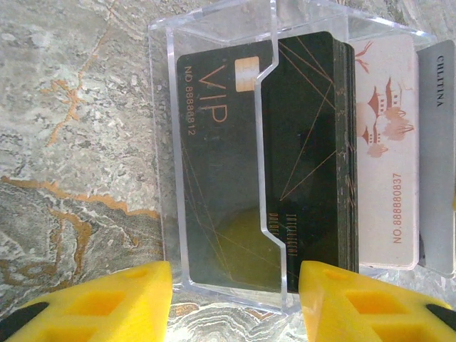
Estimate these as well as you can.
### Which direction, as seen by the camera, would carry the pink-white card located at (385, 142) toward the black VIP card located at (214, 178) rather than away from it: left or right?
left

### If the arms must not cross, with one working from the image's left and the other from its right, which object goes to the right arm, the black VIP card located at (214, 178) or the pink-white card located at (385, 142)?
the pink-white card

